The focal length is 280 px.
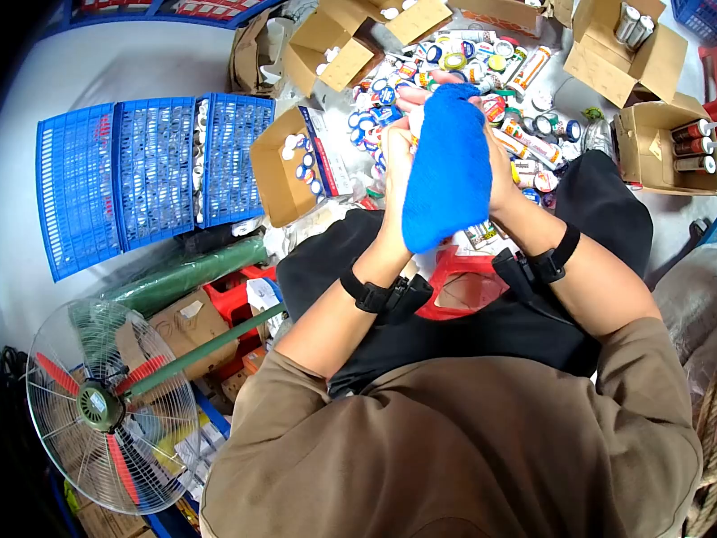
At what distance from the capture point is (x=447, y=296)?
103.3cm

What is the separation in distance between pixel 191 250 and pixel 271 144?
2.230 feet

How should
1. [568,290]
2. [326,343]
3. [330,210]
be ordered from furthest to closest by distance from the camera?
[330,210]
[326,343]
[568,290]

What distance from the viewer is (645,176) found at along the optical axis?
1.607 ft

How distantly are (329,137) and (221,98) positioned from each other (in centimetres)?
61.6

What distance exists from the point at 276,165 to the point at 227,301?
2.459 ft

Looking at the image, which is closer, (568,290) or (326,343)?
(568,290)

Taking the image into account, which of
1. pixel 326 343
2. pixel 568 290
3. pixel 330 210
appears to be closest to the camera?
pixel 568 290

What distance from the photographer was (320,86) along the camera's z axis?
1112mm

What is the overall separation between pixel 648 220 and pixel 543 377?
291 millimetres

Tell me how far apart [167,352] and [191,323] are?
32.5 cm

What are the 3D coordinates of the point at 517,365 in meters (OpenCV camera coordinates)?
(0.174, 0.110, 0.258)

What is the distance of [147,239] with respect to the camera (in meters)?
1.013

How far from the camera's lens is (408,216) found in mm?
226

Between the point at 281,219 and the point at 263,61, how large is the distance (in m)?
0.928

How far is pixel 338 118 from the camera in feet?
3.635

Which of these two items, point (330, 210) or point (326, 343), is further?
point (330, 210)

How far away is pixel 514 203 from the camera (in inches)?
9.22

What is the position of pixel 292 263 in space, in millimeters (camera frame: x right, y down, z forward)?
(-163, -13, 669)

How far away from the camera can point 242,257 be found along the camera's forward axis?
4.885 ft

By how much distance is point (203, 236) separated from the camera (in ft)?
4.299

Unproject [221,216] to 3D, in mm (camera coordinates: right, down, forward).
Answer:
(-719, -263, 1291)
